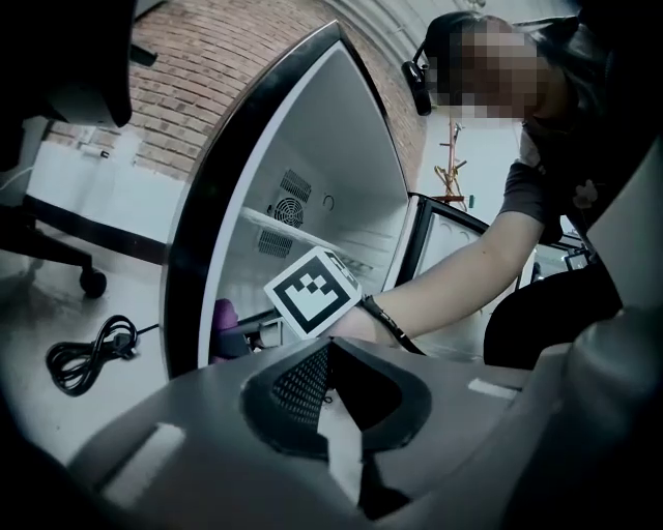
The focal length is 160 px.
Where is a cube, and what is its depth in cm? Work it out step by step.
Pixel: (315, 294)
Edges: (292, 264), (336, 320)
Size in pixels = sqrt((336 - 292)**2 + (320 - 264)**2) = 71 px
Physical size ~ 6.4 cm
Distance = focal length * physical size / size in pixels = 160 * 6.4 / 71 = 14.4 cm
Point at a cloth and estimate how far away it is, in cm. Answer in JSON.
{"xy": [224, 317], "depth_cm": 18.5}
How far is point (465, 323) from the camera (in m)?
0.309
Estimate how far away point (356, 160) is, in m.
0.280
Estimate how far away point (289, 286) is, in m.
0.137
